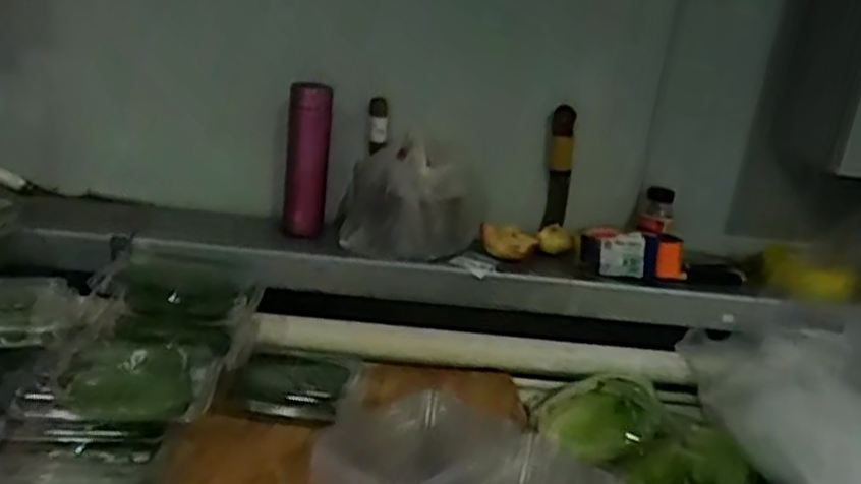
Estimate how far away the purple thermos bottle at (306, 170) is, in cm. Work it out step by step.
Opposite edges: (311, 82), (302, 237)
Actual size ≈ 23.2 cm
Size in the image = sqrt((311 - 302)^2 + (237 - 82)^2) = 155 px
Focal length ≈ 790 px
Depth = focal length * actual size / size in the image = 790 * 23.2 / 155 = 118.2 cm
